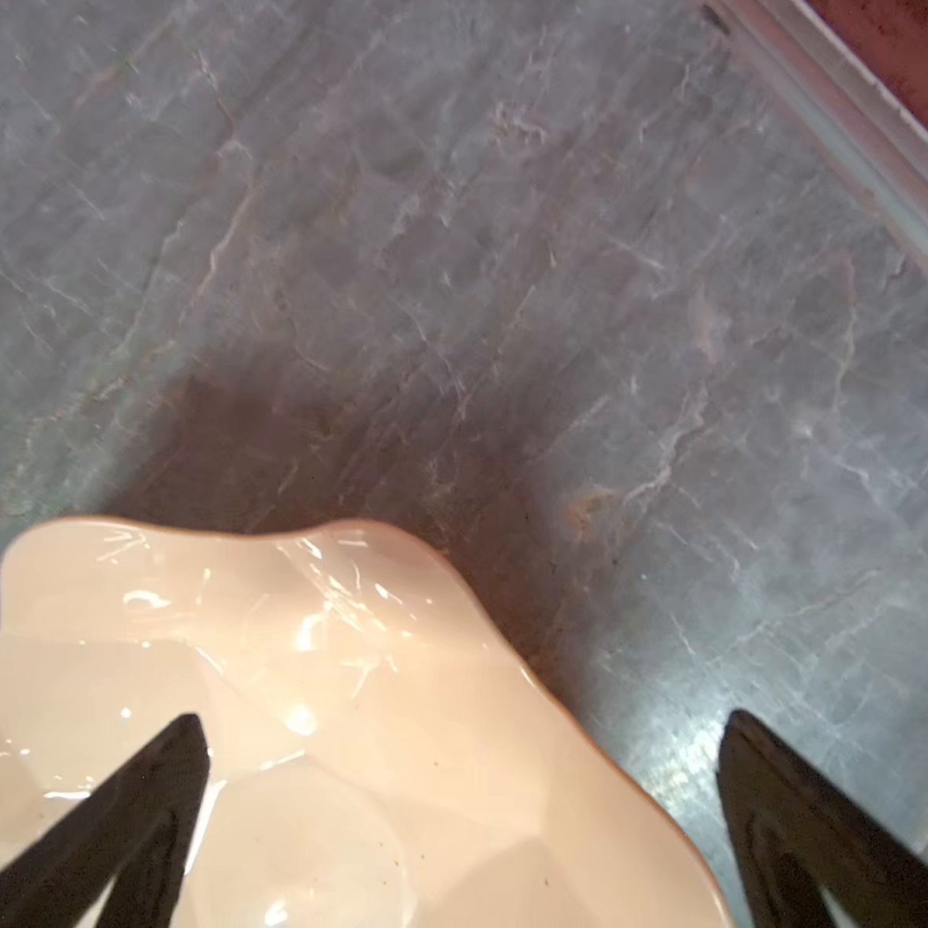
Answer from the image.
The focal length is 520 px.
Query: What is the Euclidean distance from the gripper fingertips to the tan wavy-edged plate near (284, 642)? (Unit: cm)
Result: 10.8
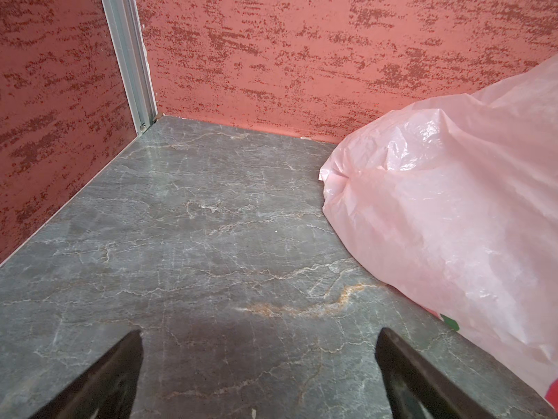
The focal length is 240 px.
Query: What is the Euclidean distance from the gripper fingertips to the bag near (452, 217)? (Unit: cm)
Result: 17.5
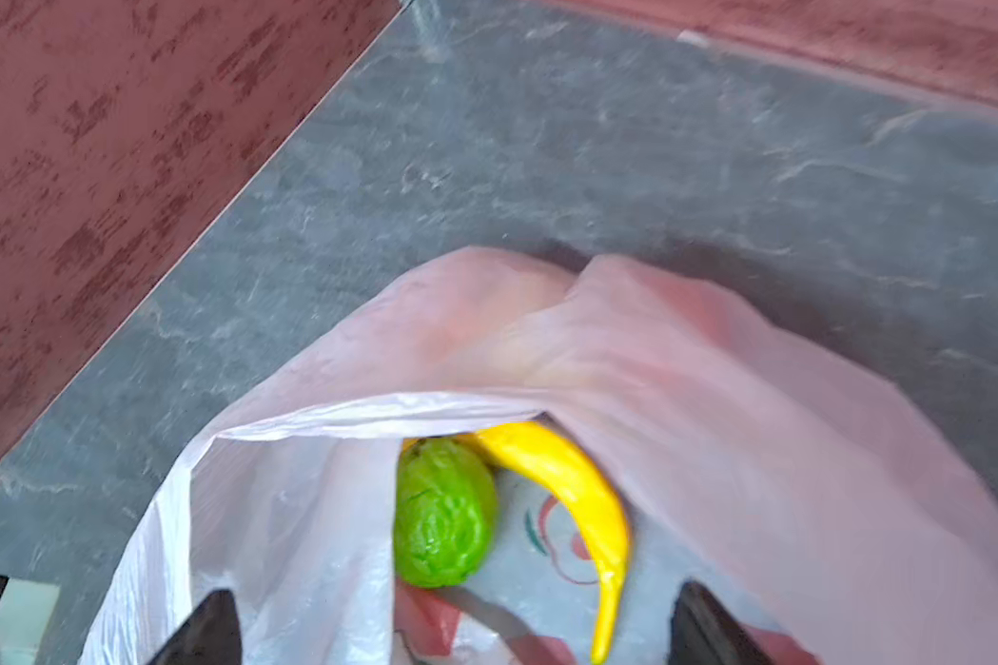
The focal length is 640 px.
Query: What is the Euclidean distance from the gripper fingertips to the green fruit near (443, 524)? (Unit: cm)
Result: 23.4
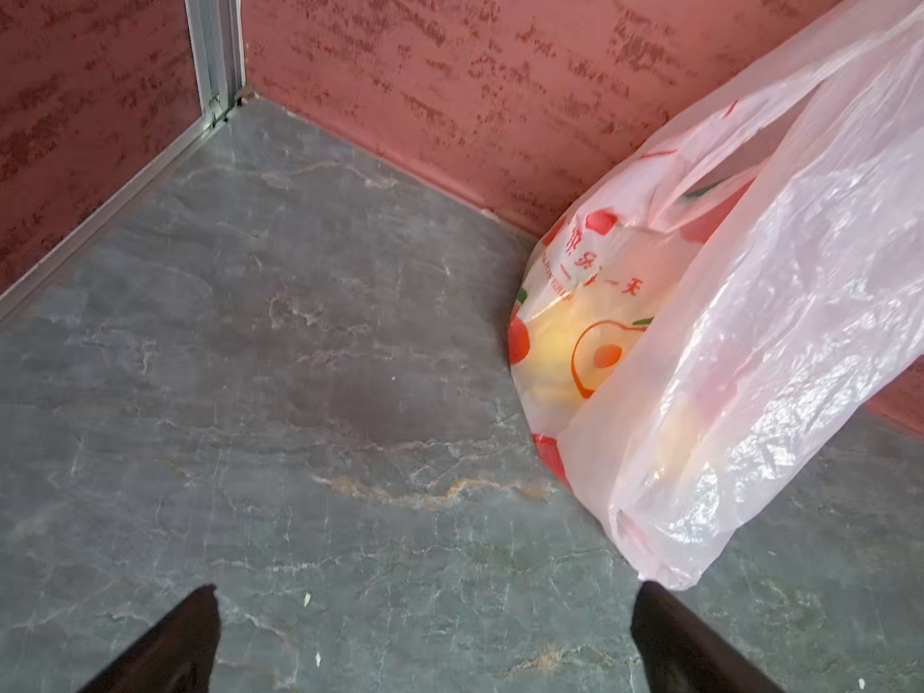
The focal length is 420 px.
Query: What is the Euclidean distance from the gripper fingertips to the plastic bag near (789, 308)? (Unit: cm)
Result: 25.2
